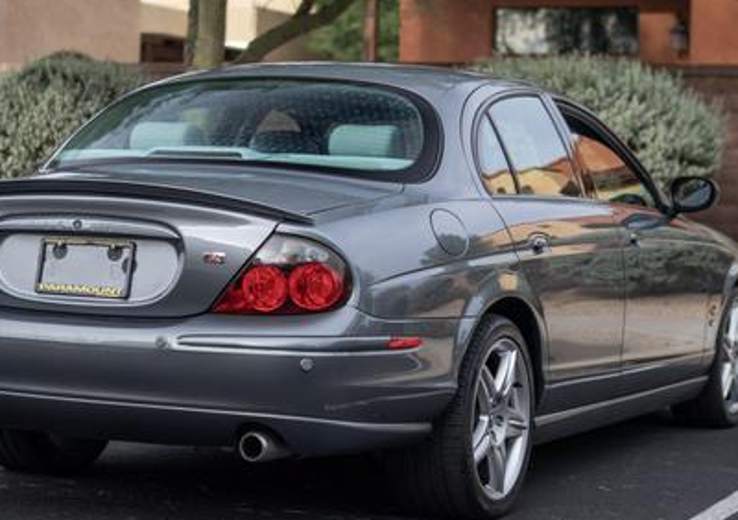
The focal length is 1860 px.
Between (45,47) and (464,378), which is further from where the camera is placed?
(45,47)

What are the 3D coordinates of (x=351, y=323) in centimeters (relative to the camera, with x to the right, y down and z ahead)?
(-5, 20, 575)

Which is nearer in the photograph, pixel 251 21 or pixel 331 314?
pixel 331 314

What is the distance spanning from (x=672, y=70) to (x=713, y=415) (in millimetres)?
8637

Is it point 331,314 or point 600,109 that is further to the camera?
point 600,109

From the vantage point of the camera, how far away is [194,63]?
16788 millimetres

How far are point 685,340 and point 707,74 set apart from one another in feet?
31.5

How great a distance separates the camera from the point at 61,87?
16.3 metres

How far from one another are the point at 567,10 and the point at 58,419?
22.8m

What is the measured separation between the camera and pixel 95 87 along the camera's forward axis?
54.1 ft

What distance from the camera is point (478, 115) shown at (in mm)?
6876

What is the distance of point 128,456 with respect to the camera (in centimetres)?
769

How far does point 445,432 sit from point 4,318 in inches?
58.9

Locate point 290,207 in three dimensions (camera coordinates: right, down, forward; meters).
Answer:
(-0.25, -0.17, 5.84)

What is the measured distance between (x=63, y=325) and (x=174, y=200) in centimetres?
53

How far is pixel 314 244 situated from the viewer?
5749 millimetres

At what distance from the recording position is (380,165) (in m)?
6.46

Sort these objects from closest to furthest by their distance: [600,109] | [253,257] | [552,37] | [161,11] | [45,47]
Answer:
[253,257] → [600,109] → [552,37] → [45,47] → [161,11]

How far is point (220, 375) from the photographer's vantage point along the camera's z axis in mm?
5692

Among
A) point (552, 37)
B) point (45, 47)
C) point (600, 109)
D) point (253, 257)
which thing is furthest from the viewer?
point (45, 47)

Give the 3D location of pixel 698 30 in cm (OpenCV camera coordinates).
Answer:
(433, -302, 2448)

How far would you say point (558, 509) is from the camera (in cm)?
681

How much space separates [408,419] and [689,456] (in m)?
2.65
